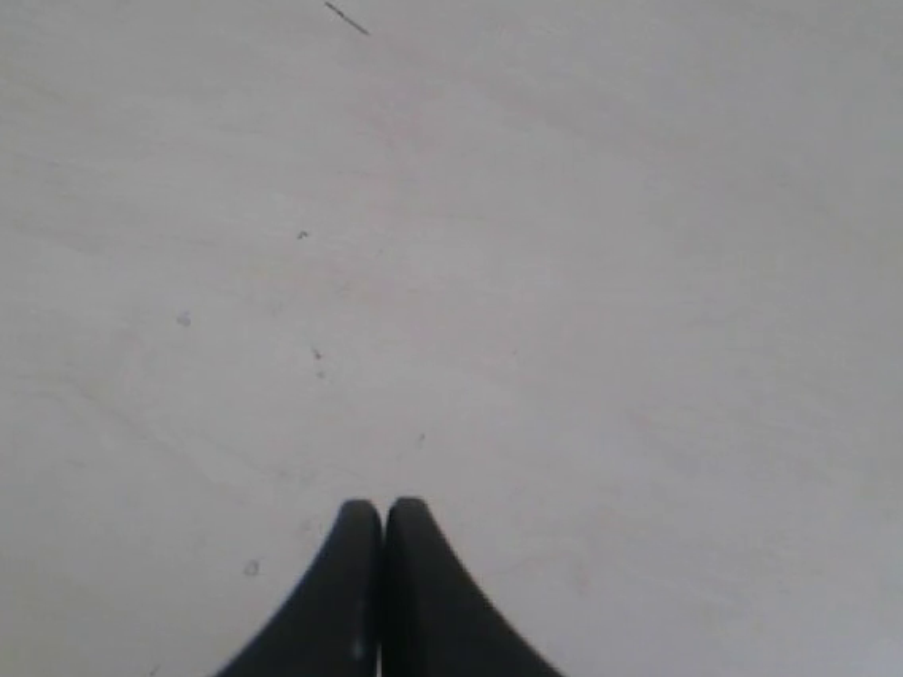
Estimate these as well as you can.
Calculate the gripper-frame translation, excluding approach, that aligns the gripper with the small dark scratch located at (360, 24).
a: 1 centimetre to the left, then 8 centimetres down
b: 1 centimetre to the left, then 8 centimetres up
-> b
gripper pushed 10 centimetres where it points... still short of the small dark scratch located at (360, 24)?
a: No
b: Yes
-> b
